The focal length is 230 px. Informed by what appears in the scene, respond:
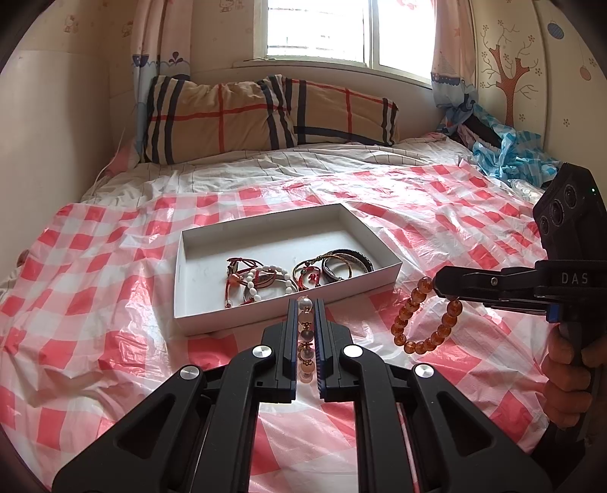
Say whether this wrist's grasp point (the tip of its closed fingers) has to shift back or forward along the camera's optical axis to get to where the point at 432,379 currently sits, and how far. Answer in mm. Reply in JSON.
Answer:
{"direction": "back", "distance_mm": 70}

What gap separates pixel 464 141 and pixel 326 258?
4.532 ft

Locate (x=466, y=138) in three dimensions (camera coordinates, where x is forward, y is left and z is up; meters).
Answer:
(1.047, -0.996, 0.658)

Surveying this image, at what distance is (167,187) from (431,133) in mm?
1399

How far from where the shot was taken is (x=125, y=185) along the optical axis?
626mm

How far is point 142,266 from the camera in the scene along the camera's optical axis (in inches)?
11.97

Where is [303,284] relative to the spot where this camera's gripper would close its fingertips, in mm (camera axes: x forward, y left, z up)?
(174, -2, -15)

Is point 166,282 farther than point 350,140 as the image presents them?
No

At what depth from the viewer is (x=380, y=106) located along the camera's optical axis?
0.979m

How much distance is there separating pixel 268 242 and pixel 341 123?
81.1 cm

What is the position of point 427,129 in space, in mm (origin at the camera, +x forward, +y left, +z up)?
(1189, -795, 740)

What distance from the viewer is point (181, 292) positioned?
26.9 cm

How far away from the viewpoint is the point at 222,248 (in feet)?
1.203

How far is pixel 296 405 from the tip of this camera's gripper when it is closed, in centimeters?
11.2

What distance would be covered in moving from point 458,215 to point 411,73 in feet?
4.248

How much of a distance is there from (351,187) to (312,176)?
0.414 feet

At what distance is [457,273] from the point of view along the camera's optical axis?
126 millimetres

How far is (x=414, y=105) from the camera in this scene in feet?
3.598

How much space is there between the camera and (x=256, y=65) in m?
0.842

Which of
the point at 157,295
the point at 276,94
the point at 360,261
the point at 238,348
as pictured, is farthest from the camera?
the point at 276,94

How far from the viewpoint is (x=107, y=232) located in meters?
0.412

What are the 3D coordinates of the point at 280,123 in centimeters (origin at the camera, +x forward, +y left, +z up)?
(86.6, 8.8, 51.1)

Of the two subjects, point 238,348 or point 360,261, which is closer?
point 238,348

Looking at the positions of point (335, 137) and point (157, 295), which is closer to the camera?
point (157, 295)

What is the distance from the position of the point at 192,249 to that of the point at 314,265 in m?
0.204

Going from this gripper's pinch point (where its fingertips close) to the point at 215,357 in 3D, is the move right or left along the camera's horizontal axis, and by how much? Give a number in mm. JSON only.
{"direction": "left", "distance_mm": 89}

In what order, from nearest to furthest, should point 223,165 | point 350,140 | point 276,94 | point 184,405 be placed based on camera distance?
1. point 184,405
2. point 223,165
3. point 276,94
4. point 350,140
